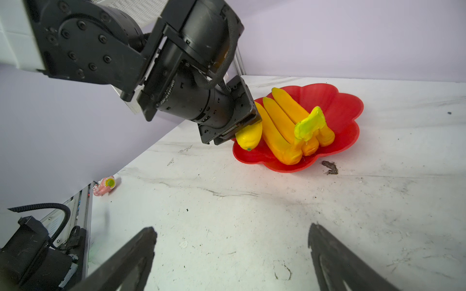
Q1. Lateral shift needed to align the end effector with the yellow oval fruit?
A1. 3.6 centimetres to the right

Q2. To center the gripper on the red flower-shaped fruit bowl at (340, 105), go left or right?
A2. right

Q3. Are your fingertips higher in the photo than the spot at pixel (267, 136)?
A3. no

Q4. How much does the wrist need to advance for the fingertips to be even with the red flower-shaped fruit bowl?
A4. around 24.7 centimetres

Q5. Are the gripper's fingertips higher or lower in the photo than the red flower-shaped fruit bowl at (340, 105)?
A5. lower

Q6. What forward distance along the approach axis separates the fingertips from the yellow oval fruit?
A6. around 18.8 centimetres

